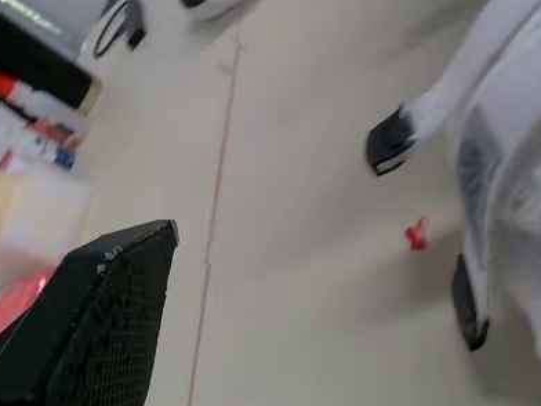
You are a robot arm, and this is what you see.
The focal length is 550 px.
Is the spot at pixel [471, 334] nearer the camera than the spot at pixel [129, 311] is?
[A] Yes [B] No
B

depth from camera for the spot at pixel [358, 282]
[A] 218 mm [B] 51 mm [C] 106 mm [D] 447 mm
A

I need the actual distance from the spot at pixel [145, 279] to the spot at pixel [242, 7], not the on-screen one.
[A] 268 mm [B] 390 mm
B

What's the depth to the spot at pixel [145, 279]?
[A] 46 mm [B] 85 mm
B

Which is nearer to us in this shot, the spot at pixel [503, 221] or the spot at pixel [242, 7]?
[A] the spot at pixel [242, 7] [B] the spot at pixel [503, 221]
B

